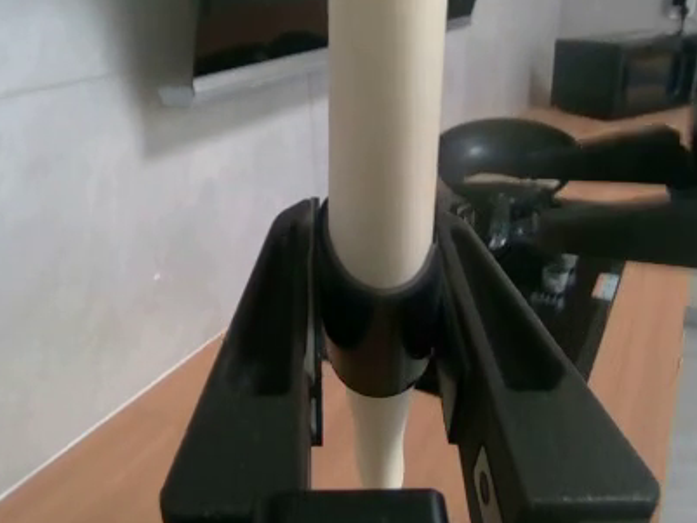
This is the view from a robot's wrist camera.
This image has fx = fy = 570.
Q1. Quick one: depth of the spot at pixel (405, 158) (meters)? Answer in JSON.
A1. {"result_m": 0.080}

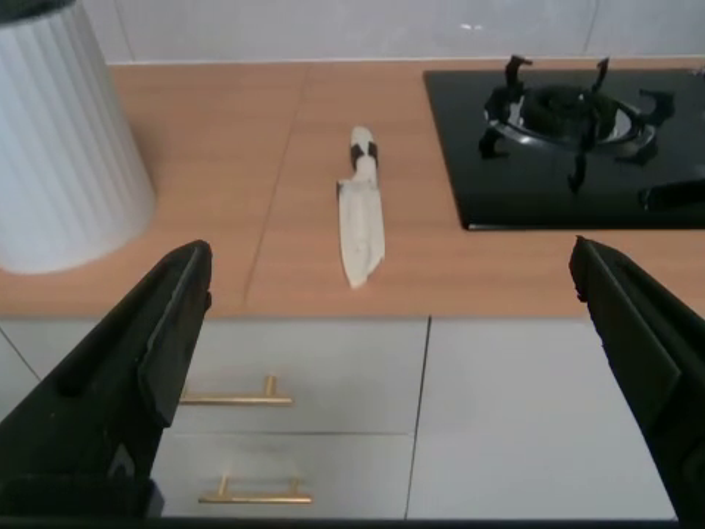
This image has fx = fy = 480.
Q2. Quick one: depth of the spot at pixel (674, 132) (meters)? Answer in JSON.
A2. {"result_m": 0.586}

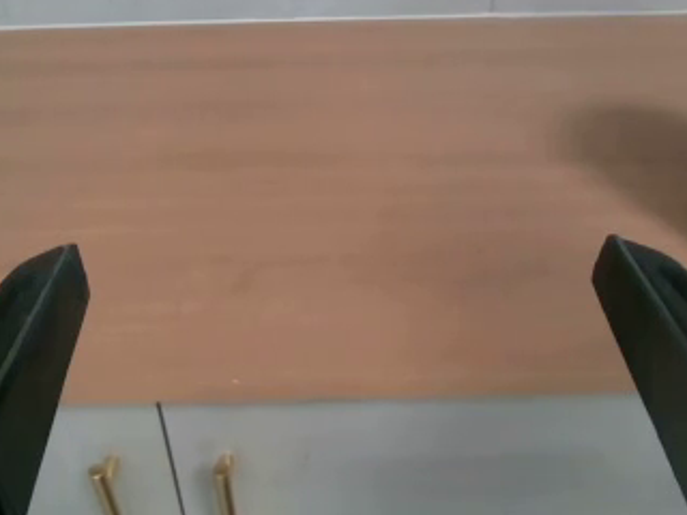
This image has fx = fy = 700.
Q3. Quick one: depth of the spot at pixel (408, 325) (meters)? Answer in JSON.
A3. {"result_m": 0.458}

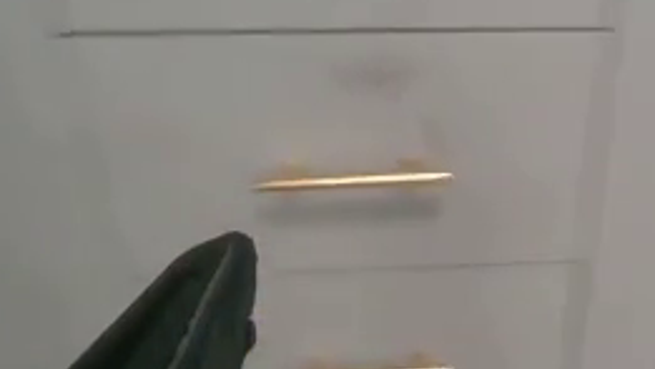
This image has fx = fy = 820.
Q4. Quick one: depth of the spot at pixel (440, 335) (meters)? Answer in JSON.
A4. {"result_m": 0.816}

